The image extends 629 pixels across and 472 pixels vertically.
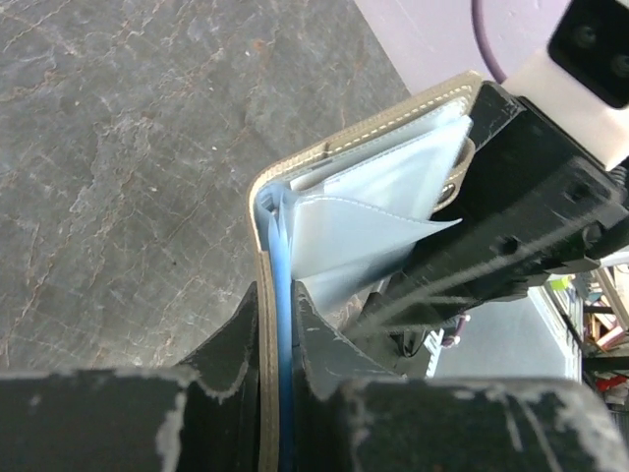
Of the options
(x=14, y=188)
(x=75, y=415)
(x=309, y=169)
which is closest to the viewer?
(x=75, y=415)

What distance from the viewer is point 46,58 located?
26.6 centimetres

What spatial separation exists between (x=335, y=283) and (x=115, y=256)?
0.175 meters

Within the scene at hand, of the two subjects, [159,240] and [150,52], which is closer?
[159,240]

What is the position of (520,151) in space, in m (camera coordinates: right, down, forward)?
(0.089, -0.037, 0.191)

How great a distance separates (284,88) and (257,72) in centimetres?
3.7

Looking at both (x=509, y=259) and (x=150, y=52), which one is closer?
(x=509, y=259)

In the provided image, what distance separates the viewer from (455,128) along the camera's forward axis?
0.127 meters

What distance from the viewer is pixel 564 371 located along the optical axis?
834 millimetres

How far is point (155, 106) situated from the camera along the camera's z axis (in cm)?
31.9

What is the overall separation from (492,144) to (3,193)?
26.0cm

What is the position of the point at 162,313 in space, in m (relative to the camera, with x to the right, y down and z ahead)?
(-0.104, 0.052, 0.282)

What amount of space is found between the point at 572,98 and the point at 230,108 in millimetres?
271

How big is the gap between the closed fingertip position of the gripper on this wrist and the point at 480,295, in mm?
105

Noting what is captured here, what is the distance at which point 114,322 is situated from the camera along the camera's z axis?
25.7cm

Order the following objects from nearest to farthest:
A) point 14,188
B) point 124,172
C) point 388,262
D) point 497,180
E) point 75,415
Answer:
point 75,415
point 388,262
point 497,180
point 14,188
point 124,172

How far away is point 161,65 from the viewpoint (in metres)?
0.333

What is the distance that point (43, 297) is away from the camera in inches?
9.10

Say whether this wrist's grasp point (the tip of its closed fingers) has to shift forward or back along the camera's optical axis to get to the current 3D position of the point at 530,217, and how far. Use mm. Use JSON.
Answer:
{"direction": "forward", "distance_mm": 27}

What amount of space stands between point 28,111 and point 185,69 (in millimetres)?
136

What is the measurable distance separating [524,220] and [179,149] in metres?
0.249

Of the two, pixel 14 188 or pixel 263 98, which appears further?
pixel 263 98

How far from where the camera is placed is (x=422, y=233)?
0.168 m

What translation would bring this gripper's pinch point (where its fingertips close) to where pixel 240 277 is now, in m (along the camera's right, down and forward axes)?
(-0.047, 0.014, 0.188)

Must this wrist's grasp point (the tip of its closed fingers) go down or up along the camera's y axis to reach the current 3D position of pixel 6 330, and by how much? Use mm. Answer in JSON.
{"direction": "down", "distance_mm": 32}

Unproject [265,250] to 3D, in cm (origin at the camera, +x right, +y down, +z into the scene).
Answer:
(-1.3, 0.4, 10.7)

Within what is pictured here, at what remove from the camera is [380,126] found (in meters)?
0.114
